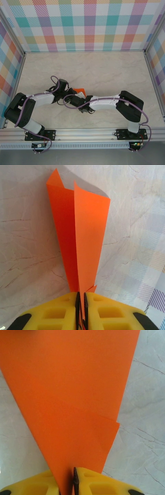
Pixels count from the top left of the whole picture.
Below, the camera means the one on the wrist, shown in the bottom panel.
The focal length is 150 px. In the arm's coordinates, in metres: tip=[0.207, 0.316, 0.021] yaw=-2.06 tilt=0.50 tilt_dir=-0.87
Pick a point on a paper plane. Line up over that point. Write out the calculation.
Paper plane: pixel (68, 386)
Spot straight below the gripper: (69, 474)
Offset right in the image ≈ 0.001 m
Offset up in the image ≈ 0.057 m
Image right, in the arm's axes = (cos(yaw), sin(yaw)) = (cos(-2.06), sin(-2.06)) = (-0.470, -0.883)
Image up, in the arm's axes = (-sin(yaw), cos(yaw)) = (0.883, -0.470)
Move = offset right × image right + offset up × image up = 0.001 × (-0.470, -0.883) + 0.057 × (0.883, -0.470) = (0.050, -0.028) m
Goal = tip + move = (0.207, 0.316) + (0.050, -0.028) = (0.257, 0.288) m
Length of the move = √(0.050² + (-0.028)²) = 0.057 m
Already lined up (within 0.02 m)? 0.057 ≥ 0.02, so no
